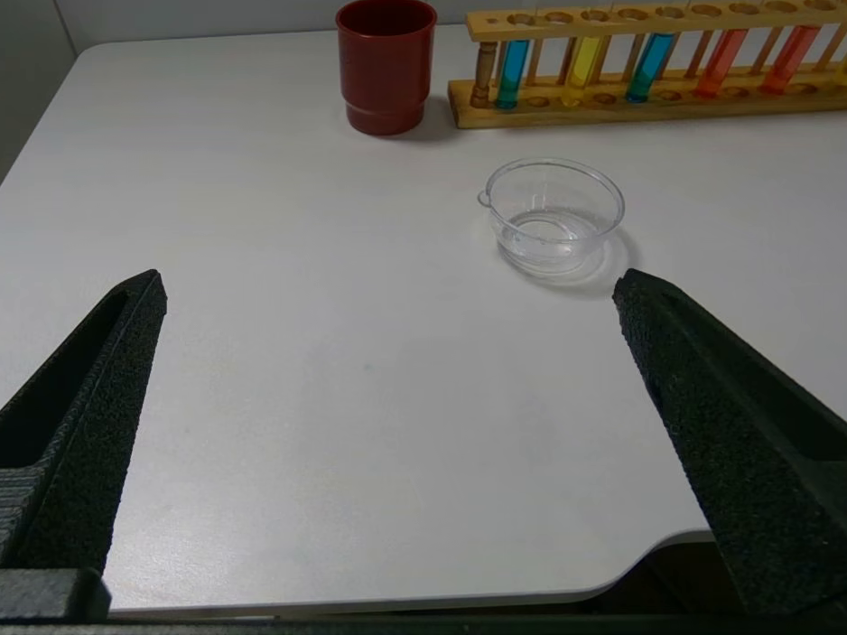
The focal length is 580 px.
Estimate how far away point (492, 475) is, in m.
0.29
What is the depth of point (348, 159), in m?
0.49
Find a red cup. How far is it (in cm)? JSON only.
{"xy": [386, 94], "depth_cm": 47.7}
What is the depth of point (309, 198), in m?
0.46
